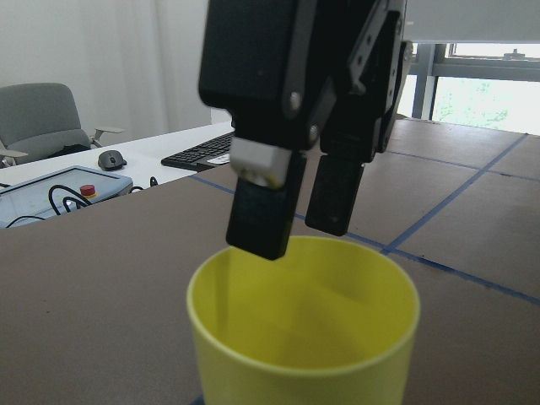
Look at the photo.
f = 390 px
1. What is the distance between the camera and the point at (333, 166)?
200 millimeters
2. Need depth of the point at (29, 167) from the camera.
1046 millimeters
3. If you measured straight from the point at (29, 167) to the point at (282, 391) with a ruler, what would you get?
1157 millimeters
